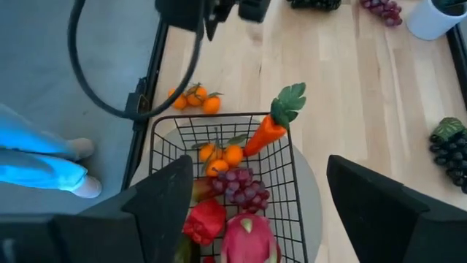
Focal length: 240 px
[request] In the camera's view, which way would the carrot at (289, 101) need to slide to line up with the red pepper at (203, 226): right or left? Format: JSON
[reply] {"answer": "left"}
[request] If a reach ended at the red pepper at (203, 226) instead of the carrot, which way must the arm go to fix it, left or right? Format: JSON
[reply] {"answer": "right"}
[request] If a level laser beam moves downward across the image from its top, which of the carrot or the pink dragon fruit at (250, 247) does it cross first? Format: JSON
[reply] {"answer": "the carrot"}
